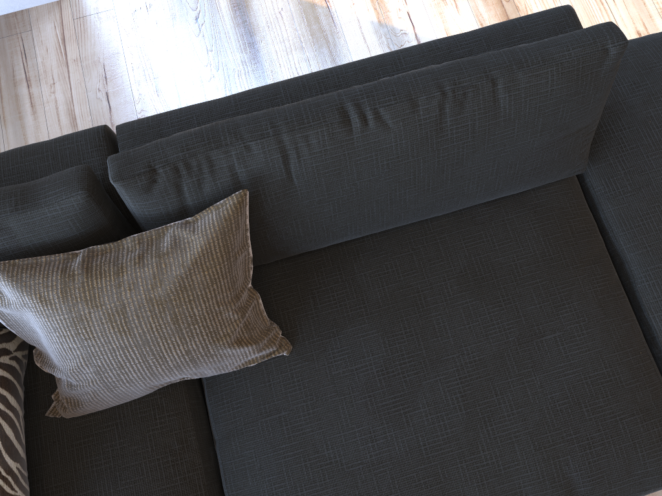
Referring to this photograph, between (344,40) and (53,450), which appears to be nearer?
(53,450)

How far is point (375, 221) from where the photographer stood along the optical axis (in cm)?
119

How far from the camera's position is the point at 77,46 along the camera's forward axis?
187cm

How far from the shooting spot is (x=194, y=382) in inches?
49.4

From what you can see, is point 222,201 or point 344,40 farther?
point 344,40

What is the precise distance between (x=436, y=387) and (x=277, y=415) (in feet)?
1.08

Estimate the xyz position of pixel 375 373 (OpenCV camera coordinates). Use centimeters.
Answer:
(9, 24, 118)

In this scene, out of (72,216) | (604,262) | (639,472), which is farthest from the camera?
(604,262)

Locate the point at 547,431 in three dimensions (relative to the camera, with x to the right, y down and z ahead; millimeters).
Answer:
(429, 348, 1138)

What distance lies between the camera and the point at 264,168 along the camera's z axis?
1.02 metres

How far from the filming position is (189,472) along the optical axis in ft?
3.83

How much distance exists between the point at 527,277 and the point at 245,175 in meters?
0.64

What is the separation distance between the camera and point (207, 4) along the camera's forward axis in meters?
1.90

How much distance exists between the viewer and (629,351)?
1193 mm

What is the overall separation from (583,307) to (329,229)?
0.56 meters

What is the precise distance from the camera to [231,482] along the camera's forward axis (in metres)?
1.16

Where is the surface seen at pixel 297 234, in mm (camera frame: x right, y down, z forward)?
(-68, -46, 1153)

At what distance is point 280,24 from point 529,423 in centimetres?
142

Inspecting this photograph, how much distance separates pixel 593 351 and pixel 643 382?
0.12 meters

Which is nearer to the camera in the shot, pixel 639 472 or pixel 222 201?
pixel 222 201

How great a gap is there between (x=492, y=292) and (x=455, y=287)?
3.1 inches

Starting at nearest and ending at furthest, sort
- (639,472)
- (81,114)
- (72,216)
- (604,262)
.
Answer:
(72,216), (639,472), (604,262), (81,114)

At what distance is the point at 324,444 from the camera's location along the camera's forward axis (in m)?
1.15
